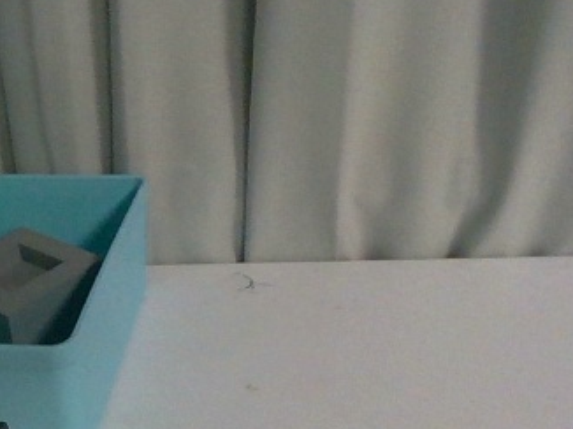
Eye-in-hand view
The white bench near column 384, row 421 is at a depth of 48.2 cm.
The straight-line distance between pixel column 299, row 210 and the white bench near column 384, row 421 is 22.2 cm.
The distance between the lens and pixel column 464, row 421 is 48.6 cm.
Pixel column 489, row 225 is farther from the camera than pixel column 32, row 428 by 26.9 cm.
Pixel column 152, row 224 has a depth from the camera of 63.2 cm.
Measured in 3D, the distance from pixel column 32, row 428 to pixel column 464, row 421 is 28.8 cm.
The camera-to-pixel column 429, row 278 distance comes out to 65.0 cm.
